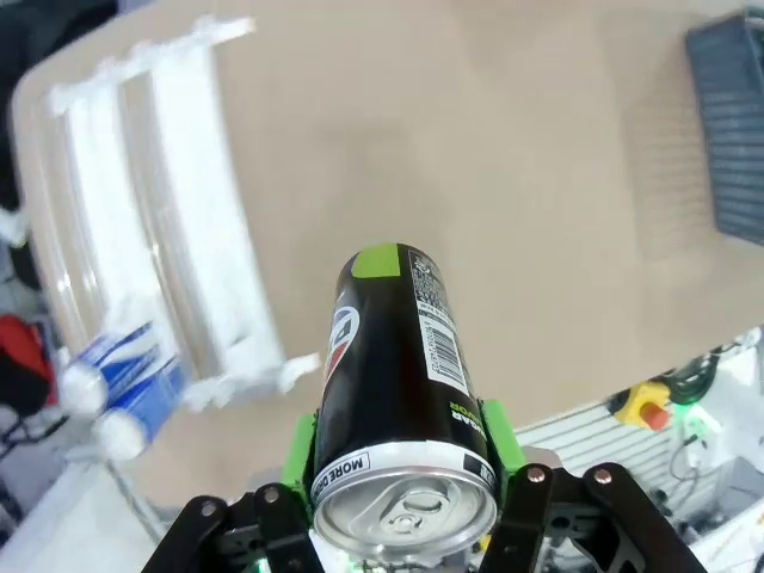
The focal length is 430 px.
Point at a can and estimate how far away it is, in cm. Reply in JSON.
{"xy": [404, 484], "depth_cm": 10.2}
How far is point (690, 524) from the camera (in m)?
0.786
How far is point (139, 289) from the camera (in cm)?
41.3
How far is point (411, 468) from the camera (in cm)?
9.9
